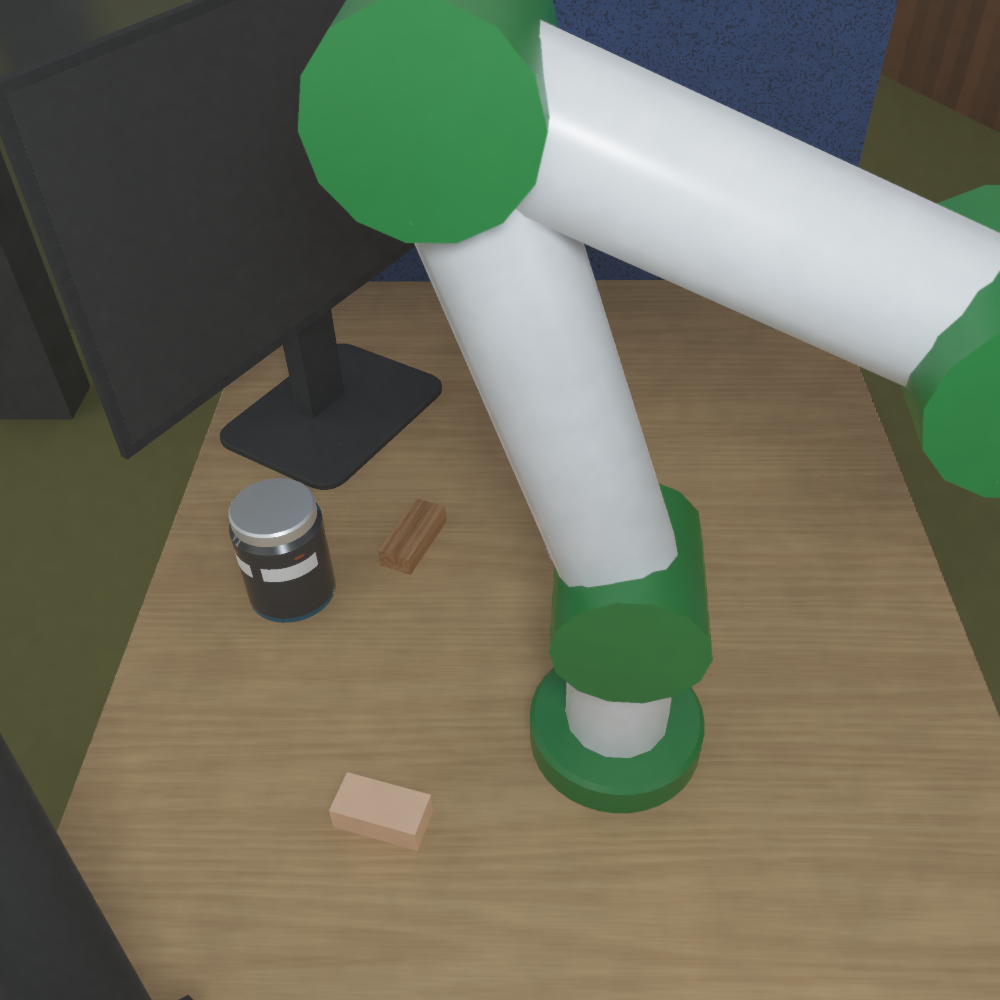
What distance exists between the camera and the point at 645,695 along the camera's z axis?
669mm

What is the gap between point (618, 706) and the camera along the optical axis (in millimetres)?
710

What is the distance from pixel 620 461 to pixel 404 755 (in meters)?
0.358

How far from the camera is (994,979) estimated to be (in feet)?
2.184

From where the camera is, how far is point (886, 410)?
2542 millimetres

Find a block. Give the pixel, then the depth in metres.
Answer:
(381, 811), 0.739 metres

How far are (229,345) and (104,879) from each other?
0.472 m

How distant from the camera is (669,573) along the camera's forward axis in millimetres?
630

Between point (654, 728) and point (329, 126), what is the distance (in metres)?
0.498

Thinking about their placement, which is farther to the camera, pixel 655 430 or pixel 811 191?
pixel 655 430

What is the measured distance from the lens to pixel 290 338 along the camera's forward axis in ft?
3.299

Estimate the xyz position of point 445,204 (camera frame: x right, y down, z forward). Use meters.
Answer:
(-0.024, -0.130, 0.435)

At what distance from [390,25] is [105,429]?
7.818 feet

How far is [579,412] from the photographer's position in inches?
21.04

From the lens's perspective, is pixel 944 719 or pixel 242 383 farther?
pixel 242 383

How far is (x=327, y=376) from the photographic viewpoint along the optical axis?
109.8cm

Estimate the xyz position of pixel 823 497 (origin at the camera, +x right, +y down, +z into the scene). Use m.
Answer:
(0.329, -0.003, 1.009)

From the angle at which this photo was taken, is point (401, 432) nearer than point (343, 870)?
No
